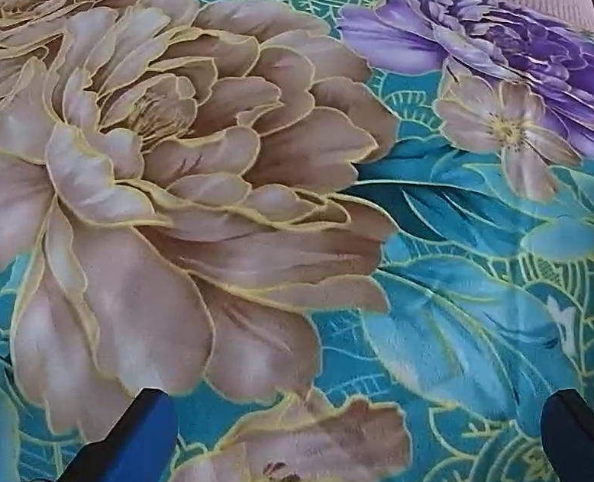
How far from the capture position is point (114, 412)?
169mm

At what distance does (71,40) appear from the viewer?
0.279 m

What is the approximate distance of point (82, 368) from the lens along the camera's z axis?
0.178 m

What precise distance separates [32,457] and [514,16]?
40.0 cm

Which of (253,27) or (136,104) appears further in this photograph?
(253,27)

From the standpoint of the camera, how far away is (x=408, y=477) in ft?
0.500

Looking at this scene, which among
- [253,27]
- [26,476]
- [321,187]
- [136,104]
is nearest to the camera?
[26,476]

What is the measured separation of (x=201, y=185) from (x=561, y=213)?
17.6 centimetres

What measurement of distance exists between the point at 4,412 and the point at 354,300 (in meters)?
0.162

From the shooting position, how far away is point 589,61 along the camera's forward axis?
270 mm

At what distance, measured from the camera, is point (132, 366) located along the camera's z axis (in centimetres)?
17.8

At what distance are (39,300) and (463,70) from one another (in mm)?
263

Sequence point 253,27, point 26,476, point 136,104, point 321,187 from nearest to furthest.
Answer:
point 26,476 < point 321,187 < point 136,104 < point 253,27

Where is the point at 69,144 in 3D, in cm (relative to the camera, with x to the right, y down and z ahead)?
(-12.5, -5.3, 23.2)

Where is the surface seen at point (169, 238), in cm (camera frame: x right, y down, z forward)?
(-5.7, -0.2, 20.5)

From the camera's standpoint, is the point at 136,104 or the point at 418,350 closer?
the point at 418,350

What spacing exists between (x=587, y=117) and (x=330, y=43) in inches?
6.53

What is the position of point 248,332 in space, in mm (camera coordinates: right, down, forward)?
(-20, 36, 183)

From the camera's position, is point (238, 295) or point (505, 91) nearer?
point (238, 295)

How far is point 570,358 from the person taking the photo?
16.9 cm

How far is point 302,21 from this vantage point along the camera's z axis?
283 mm

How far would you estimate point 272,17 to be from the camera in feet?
0.937

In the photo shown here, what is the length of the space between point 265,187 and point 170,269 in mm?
57
